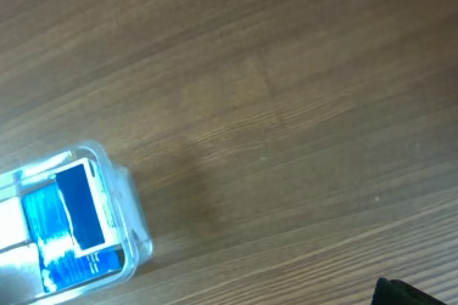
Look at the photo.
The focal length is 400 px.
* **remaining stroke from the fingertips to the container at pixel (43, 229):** 27.6 centimeters
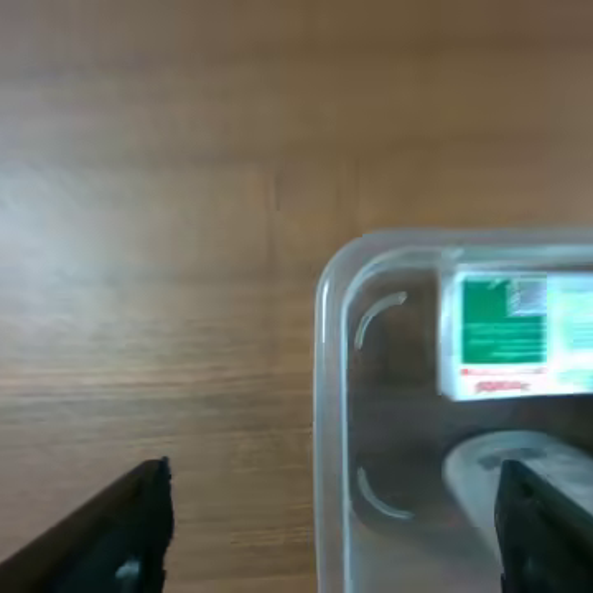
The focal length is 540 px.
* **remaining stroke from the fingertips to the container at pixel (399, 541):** 8.5 centimeters
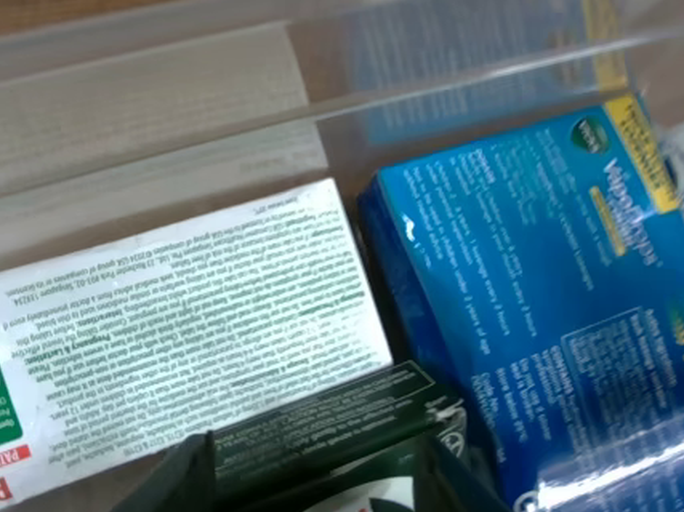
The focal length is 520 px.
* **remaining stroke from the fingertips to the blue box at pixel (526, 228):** 5.2 centimeters
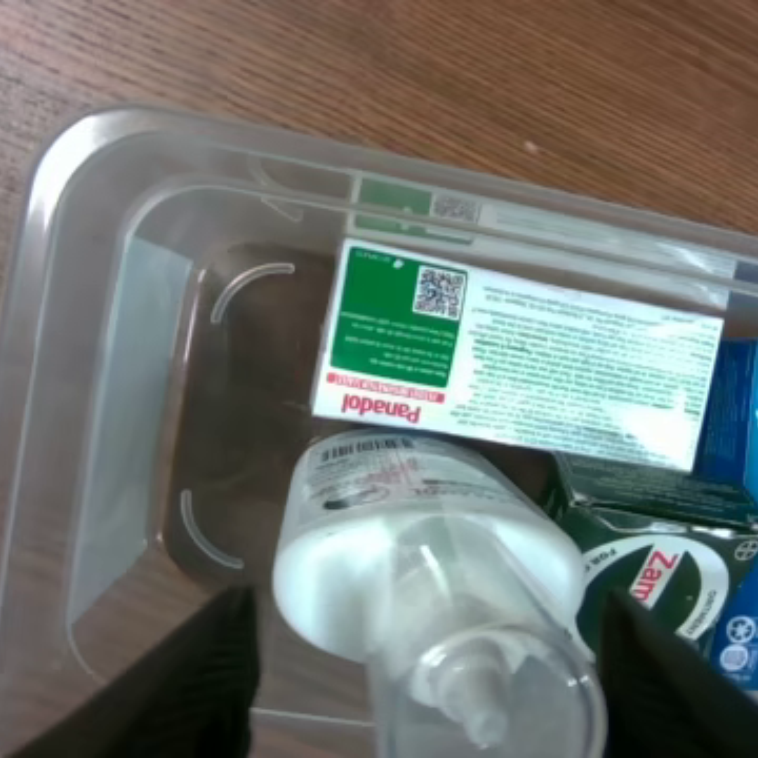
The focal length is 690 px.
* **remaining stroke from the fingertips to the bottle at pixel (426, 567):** 2.0 centimeters
